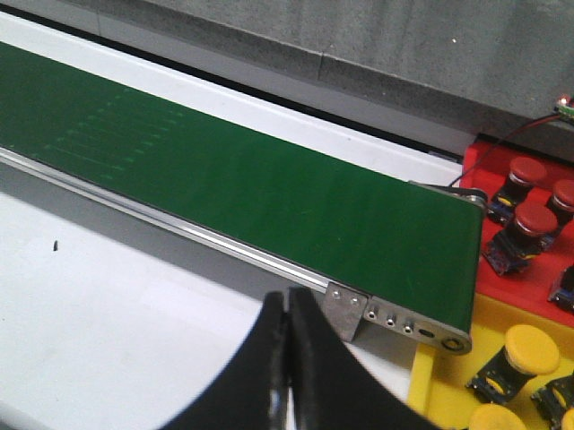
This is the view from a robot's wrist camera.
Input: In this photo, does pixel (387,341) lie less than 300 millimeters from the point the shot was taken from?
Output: No
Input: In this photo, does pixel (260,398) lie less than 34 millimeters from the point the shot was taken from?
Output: No
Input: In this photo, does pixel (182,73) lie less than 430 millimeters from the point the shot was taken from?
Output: No
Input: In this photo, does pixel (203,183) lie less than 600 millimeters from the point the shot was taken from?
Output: Yes
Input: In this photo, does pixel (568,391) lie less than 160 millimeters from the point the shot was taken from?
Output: No
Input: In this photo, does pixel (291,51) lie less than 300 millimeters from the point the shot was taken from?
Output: No
